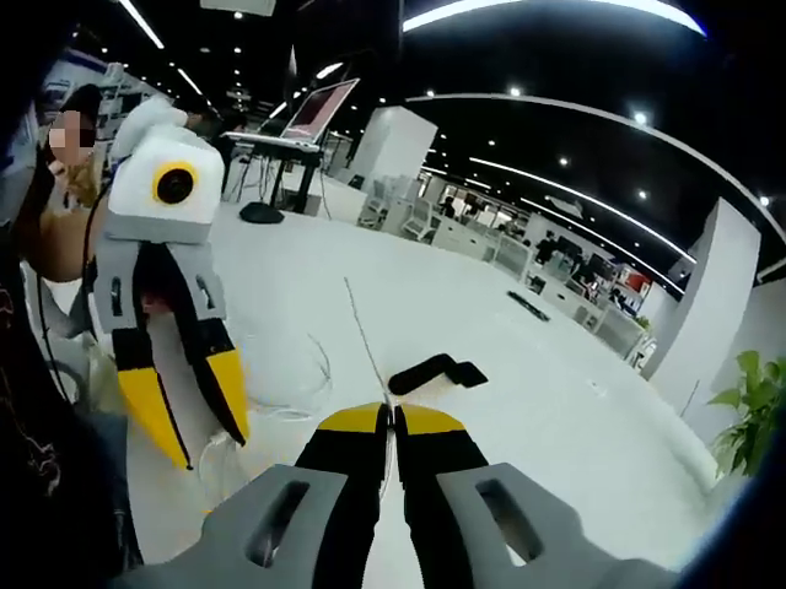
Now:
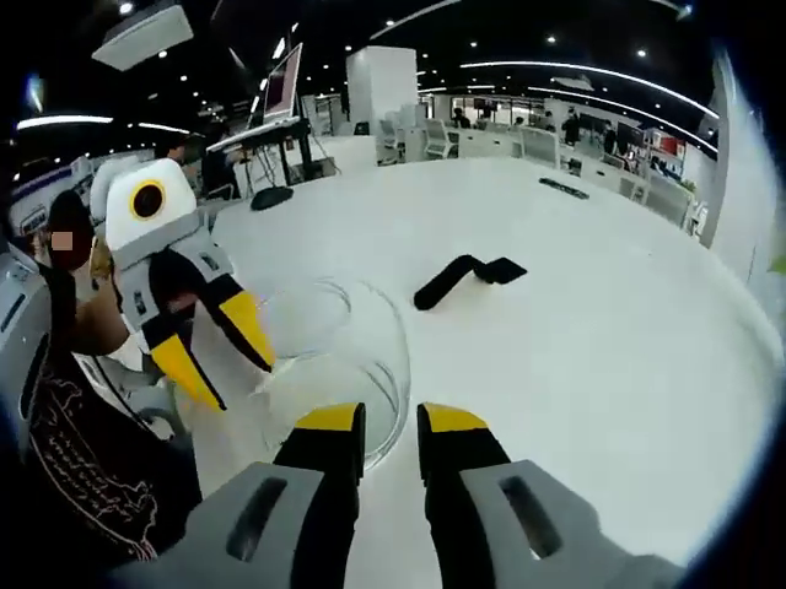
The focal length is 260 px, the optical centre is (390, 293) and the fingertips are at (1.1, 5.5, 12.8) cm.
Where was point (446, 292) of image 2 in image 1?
[421, 383]
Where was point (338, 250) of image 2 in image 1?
[320, 303]
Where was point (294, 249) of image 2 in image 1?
[275, 282]
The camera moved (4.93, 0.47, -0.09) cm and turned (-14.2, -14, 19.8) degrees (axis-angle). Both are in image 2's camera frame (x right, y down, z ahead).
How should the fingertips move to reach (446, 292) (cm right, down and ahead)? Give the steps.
Match in image 1: (421, 383)
Lens distortion: small
With the camera's turn undone = (421, 383) rotated by (14.2, 14, -19.8) degrees = (504, 293)
Disparity in x = 504 - 446 = 58 px
Pixels from centre = 504 - 390 = 114 px
Depth = (focal length × move right - pixels from centre × move ahead) / disparity = (260 × 4.93 - 114 × (-0.09)) / 58 = (1281.8 - (-10.26)) / 58 = 1292.06 / 58 = 22.3 cm
Right of the camera = (x - centre x) × depth / focal length = (446 - 390) × 22.3 / 260 = 4.8 cm
Down from the camera = (y - centre y) × depth / focal length = (292 - 293) × 22.3 / 260 = -0.1 cm
From the fingertips = (right, down, depth) - fingertips = (4.8, -0.1, 22.3) - (1.1, 5.5, 12.8) = (3.7, -5.6, 9.5) cm
If I closed now, would that point be between the fingertips? no
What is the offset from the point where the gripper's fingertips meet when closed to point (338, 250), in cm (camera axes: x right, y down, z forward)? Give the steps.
Match in image 1: (320, 303)
Lens distortion: small
With the camera's turn undone = (320, 303) rotated by (14.2, 14, -19.8) degrees = (380, 252)
Disparity in x = 380 - 338 = 42 px
Pixels from centre = 380 - 390 = -10 px
Depth = (focal length × move right - pixels from centre × move ahead) / disparity = (260 × 4.93 - (-10) × (-0.09)) / 42 = (1281.8 - 0.9) / 42 = 1280.9 / 42 = 30.5 cm
Right of the camera ≈ -6.3 cm
Down from the camera ≈ -5.1 cm
From the fingertips = (right, down, depth) - fingertips = (-6.3, -5.1, 30.5) - (1.1, 5.5, 12.8) = (-7.4, -10.6, 17.7) cm
If I closed now, would that point be between the fingertips? no
